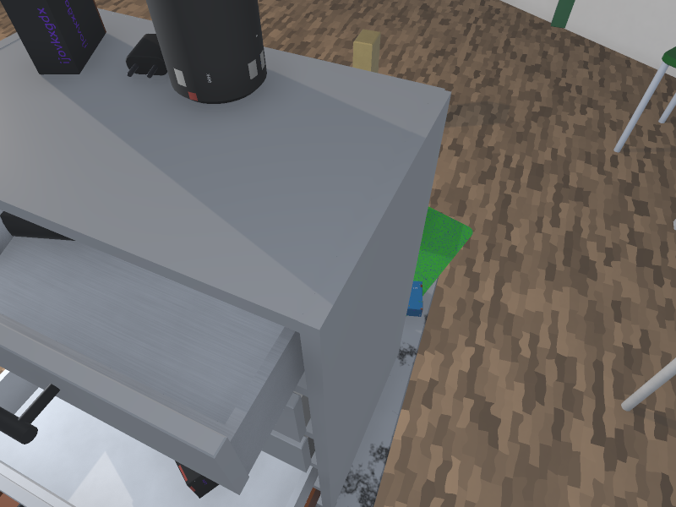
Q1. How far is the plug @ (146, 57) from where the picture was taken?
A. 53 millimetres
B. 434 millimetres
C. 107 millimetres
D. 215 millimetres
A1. B

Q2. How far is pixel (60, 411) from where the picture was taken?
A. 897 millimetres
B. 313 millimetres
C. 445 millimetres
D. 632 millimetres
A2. D

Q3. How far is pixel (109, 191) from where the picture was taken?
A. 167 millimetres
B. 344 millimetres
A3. B

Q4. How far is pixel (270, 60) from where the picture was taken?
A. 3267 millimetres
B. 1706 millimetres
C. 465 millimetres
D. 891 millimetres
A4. C

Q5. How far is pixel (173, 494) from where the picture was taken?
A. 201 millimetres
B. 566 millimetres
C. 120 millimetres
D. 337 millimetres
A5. B

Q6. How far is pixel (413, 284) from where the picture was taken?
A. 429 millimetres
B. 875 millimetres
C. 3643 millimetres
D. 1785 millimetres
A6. B

